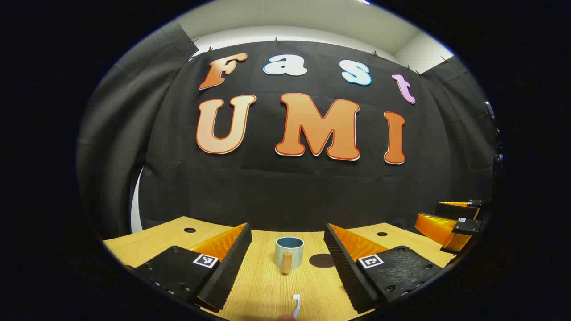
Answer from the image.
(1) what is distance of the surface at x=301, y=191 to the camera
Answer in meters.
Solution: Maybe 0.610 m.
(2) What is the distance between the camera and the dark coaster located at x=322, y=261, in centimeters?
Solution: Roughly 34.2 cm.
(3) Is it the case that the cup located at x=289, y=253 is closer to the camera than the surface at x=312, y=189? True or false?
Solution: True.
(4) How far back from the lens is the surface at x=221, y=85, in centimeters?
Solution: 59.3 cm from the camera.
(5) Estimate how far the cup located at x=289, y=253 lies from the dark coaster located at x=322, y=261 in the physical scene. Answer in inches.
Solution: They're about 6.3 in apart.
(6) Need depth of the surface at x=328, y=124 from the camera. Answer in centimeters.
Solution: It's 59.9 cm away.
